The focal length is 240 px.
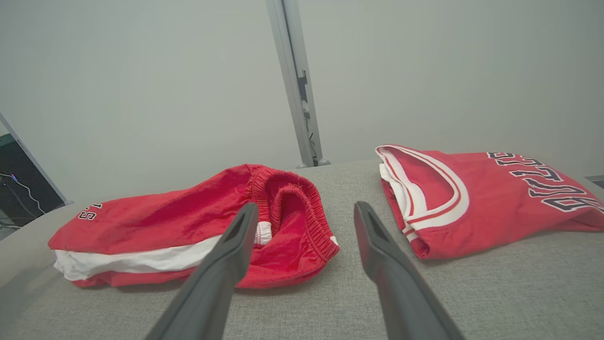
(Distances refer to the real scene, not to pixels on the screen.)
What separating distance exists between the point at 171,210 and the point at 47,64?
2.760 ft

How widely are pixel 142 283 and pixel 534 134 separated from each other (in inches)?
36.81

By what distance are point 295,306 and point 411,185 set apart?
7.01 inches

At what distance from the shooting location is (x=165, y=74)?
673mm

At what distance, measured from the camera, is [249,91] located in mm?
675

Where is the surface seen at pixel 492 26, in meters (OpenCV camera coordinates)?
(0.442, -0.335, 0.553)

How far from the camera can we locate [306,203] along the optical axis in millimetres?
217

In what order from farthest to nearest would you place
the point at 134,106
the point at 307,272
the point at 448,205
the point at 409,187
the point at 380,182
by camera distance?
the point at 134,106 → the point at 380,182 → the point at 409,187 → the point at 448,205 → the point at 307,272

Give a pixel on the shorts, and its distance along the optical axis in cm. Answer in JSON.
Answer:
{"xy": [163, 218], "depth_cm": 23.6}

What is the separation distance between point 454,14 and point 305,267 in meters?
0.668

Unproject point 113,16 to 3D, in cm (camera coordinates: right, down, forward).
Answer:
(-48.9, -39.8, 61.8)

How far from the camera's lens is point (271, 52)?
2.065 feet

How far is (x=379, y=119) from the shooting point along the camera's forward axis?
68.0 cm

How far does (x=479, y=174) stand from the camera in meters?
0.261

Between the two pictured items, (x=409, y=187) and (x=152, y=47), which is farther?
(x=152, y=47)

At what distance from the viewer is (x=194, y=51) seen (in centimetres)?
64.3

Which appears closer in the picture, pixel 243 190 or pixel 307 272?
pixel 307 272

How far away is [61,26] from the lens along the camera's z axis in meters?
0.635
